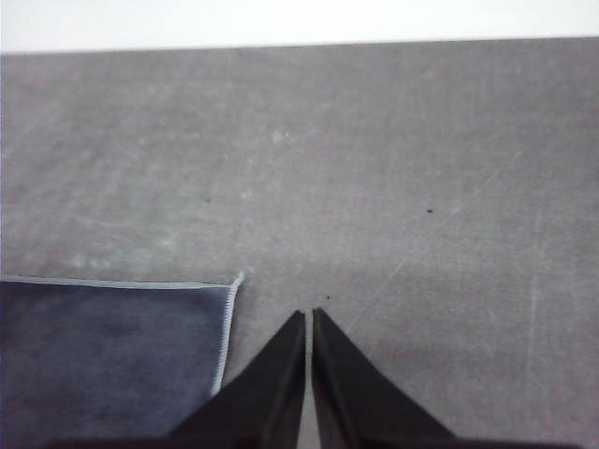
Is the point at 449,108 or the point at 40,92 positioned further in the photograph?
the point at 40,92

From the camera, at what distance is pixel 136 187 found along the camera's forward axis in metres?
0.47

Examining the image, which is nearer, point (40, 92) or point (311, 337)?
point (311, 337)

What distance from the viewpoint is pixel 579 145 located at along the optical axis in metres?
0.43

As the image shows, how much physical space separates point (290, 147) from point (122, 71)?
31.2 centimetres

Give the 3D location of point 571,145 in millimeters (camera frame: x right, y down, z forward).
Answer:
(267, -79, 432)

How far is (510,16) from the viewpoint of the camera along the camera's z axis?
20.89 inches

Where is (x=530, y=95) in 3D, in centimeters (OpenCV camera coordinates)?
(25.2, -14.4, 48.2)

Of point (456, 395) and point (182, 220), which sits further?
point (182, 220)

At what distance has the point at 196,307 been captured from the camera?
1.218ft

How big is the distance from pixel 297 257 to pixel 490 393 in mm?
188

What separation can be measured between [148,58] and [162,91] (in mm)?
92

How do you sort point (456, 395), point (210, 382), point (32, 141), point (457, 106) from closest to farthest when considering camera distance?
point (456, 395)
point (210, 382)
point (457, 106)
point (32, 141)

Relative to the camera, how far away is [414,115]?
1.593 ft

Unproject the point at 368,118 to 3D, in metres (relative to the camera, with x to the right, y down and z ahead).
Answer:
(0.071, -0.122, 0.492)

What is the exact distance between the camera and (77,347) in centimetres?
36.3

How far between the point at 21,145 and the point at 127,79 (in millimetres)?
163

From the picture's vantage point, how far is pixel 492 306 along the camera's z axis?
1.122ft

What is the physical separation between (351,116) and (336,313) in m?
0.25

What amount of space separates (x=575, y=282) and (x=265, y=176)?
302 millimetres

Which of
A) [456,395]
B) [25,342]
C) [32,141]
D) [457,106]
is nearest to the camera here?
[456,395]

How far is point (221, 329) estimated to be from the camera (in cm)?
35.6

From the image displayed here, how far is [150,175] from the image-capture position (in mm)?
478
